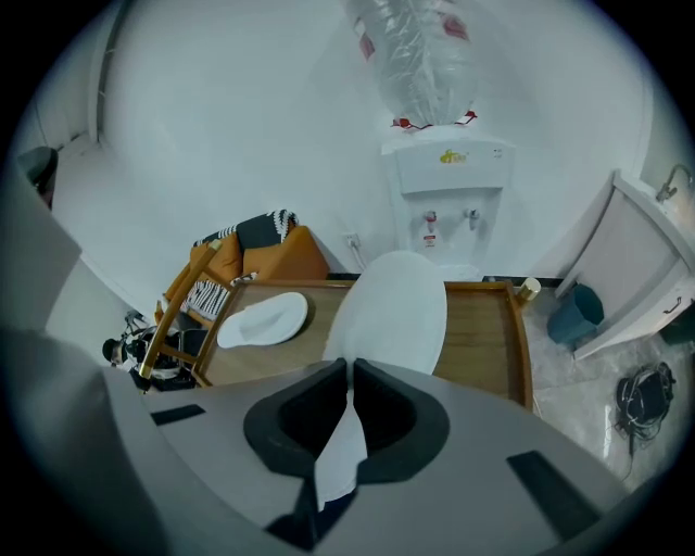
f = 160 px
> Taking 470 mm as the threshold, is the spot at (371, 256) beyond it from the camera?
yes
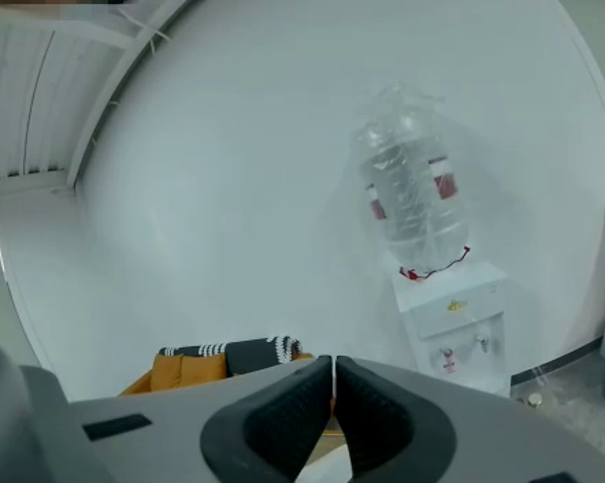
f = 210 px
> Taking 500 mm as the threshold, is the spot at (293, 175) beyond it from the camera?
yes
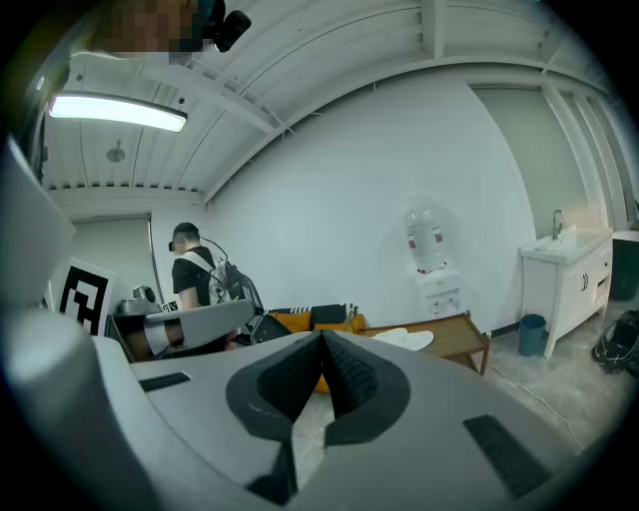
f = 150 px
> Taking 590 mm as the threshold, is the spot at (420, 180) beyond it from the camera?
yes
